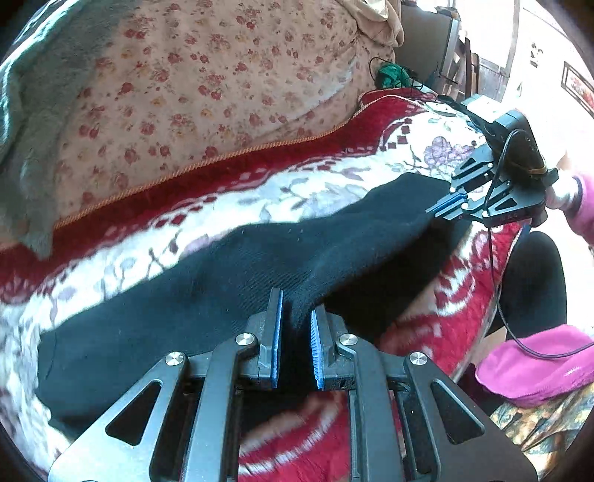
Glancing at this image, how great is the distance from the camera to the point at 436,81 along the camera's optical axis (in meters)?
0.616

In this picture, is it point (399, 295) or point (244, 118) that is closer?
point (399, 295)

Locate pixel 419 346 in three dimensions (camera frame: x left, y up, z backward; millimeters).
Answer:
(-127, -105, -188)

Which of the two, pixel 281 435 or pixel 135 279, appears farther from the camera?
pixel 135 279

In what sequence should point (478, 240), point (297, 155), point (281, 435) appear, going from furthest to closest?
1. point (297, 155)
2. point (478, 240)
3. point (281, 435)

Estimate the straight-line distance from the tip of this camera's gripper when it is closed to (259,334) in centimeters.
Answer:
4.7

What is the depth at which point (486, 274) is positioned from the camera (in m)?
0.256

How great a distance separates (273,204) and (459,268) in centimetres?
28.1

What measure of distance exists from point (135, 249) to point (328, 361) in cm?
29.9

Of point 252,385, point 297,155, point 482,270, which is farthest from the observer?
point 297,155

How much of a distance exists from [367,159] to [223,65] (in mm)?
386

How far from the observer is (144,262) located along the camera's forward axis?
24.2 centimetres

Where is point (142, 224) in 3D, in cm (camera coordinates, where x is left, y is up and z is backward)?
(24.3, 3.0, -30.8)

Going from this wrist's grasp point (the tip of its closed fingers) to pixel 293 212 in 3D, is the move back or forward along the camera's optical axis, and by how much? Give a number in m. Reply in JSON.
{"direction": "forward", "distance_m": 0.176}

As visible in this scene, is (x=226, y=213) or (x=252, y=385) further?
(x=226, y=213)

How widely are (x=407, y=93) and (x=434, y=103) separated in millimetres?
99

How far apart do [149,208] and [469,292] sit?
1.680 feet

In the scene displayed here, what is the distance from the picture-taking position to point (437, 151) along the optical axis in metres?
0.436

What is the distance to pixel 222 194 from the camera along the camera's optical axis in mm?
356

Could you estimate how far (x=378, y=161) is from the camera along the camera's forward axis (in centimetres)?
46.2

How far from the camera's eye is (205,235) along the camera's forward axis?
0.910ft

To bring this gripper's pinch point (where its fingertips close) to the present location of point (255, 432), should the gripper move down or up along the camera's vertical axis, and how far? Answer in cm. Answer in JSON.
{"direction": "down", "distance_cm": 11.6}

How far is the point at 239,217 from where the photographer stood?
30.3 cm

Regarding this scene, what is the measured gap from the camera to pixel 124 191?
32.4cm

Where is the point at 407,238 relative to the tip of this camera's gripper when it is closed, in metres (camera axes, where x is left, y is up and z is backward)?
(-0.089, 0.038, -0.033)

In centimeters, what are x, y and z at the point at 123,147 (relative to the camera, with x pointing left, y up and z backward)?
(30.9, 17.5, -30.3)

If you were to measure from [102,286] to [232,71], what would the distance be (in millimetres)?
479
